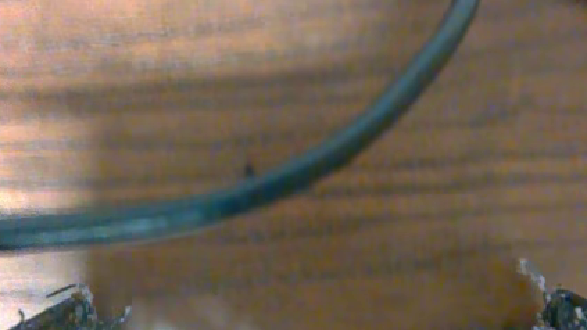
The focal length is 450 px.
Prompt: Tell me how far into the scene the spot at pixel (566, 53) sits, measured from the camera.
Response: 97mm.

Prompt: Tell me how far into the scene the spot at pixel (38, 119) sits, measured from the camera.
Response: 99mm.

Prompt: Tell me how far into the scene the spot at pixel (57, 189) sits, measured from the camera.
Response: 99mm.

